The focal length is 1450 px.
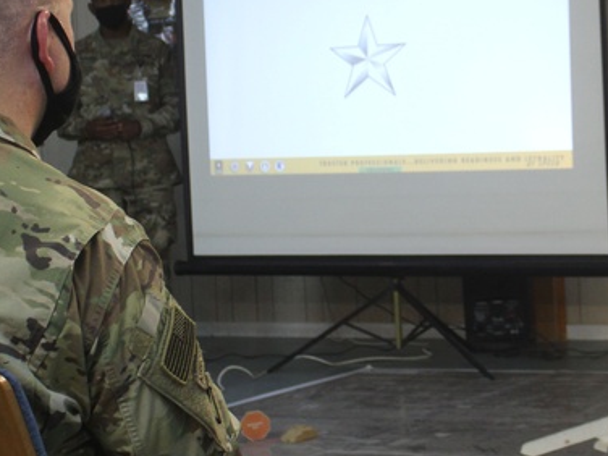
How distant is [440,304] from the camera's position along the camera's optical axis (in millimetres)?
6850

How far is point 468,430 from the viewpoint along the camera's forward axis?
4.68m

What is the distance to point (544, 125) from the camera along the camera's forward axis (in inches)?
223

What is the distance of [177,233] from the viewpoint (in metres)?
6.91

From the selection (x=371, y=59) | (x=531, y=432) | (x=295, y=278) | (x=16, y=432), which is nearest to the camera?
(x=16, y=432)

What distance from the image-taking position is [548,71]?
18.5 ft

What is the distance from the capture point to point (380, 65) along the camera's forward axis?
236 inches

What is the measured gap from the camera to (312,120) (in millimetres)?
6144

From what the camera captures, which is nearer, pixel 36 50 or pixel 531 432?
pixel 36 50

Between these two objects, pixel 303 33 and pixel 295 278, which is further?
pixel 295 278

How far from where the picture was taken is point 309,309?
7.28 metres

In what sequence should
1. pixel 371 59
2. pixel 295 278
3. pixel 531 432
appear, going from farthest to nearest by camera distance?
pixel 295 278 > pixel 371 59 > pixel 531 432

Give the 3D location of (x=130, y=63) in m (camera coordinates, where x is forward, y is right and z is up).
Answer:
(6.71, -0.79, 0.75)

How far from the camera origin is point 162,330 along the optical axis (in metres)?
1.44

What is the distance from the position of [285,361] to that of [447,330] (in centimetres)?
67

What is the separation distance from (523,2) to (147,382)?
14.7 feet

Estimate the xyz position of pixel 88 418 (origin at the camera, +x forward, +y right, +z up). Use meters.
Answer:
(1.46, -0.21, -0.18)

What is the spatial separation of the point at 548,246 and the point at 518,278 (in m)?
0.55

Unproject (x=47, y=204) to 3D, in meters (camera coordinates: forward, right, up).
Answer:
(1.45, -0.25, 0.02)

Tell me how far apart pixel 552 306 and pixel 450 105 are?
1.10 meters

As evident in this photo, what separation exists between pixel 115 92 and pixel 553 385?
2497 millimetres

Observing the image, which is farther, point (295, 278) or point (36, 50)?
point (295, 278)

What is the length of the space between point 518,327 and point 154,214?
1736 mm
